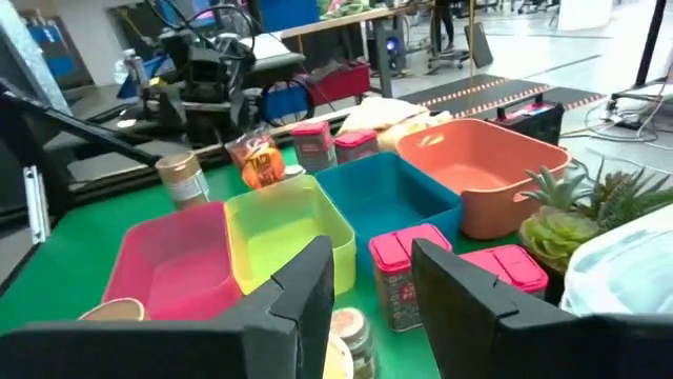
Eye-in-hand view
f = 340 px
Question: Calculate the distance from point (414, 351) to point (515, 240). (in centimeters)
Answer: Approximately 18 centimeters.

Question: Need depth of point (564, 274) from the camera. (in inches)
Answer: Depth: 11 inches.

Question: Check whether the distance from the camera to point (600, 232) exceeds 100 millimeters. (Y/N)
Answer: Y

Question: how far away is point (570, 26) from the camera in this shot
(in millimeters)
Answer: Roughly 4352 millimeters from the viewpoint.

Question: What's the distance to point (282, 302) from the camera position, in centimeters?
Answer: It's about 6 centimeters away.

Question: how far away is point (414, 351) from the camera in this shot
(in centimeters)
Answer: 29 centimeters or so.

